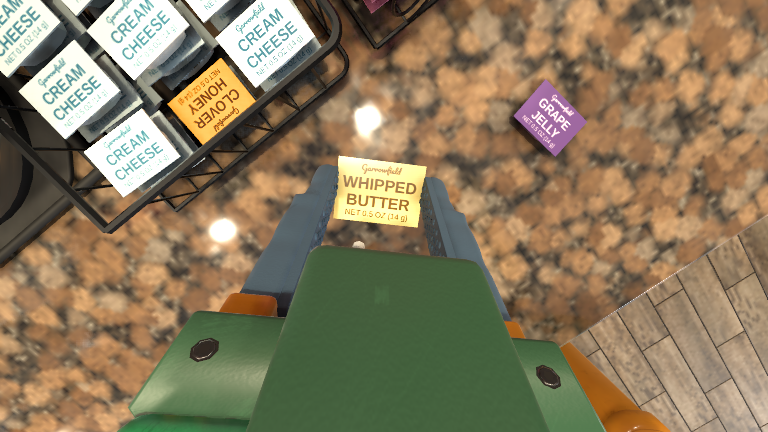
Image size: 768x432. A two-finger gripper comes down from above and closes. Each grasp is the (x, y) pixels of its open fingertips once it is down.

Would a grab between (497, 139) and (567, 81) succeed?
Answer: Yes

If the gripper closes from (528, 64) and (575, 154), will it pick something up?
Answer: Yes

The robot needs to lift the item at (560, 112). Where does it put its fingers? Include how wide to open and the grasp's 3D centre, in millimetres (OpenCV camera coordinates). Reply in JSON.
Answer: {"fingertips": [[517, 147], [566, 92]], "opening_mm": 59, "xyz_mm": [134, -81, 246]}

